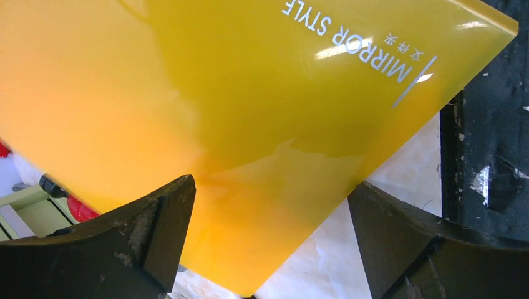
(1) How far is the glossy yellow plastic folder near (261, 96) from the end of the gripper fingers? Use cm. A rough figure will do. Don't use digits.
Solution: five centimetres
